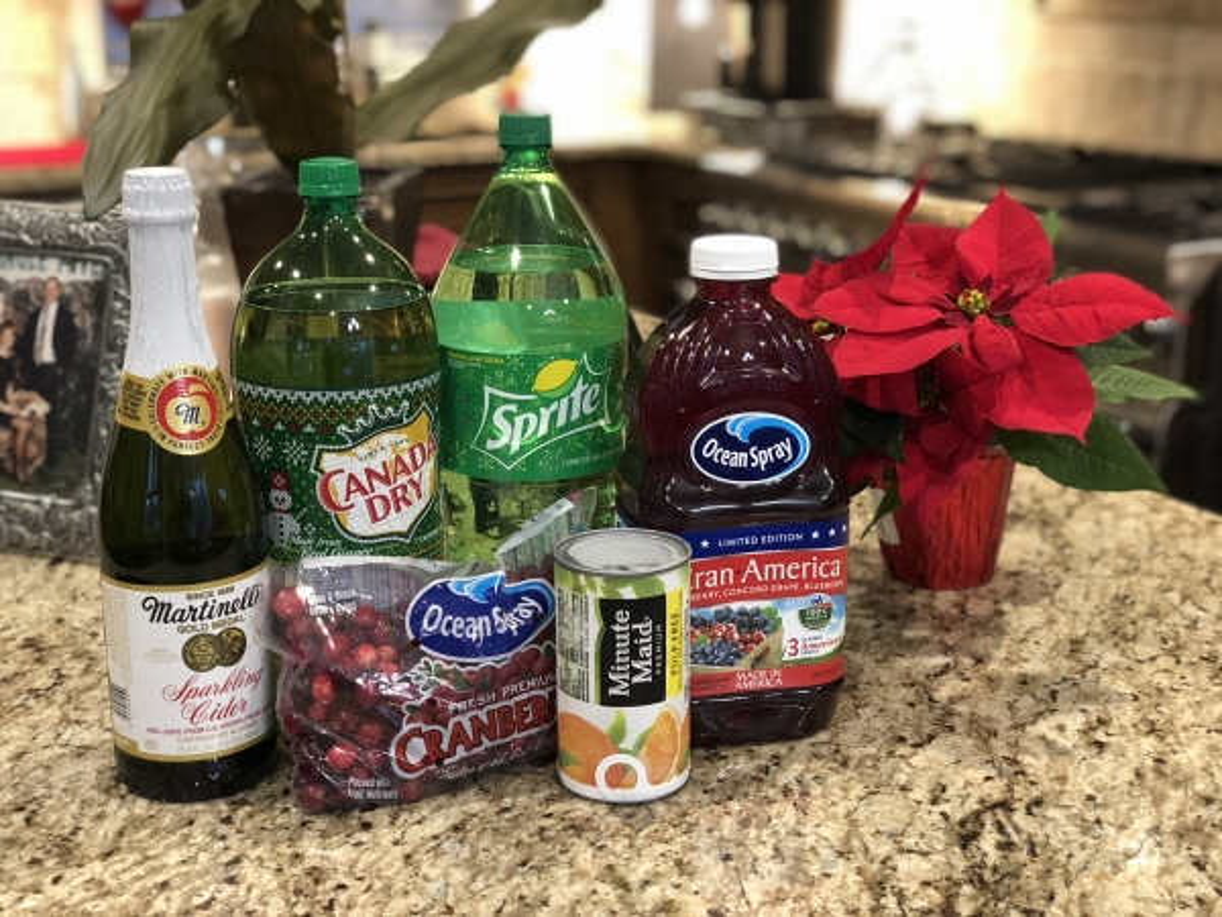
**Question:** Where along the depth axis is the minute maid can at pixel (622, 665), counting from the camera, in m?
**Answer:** 1.121 m

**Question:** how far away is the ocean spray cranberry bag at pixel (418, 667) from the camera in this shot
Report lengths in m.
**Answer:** 1.147 m

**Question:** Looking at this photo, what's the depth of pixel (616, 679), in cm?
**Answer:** 112.4 cm

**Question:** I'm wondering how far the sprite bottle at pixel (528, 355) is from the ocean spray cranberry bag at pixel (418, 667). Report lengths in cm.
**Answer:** 17.5 cm

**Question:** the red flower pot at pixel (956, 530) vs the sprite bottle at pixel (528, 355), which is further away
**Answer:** The red flower pot

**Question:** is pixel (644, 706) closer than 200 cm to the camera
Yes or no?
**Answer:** Yes

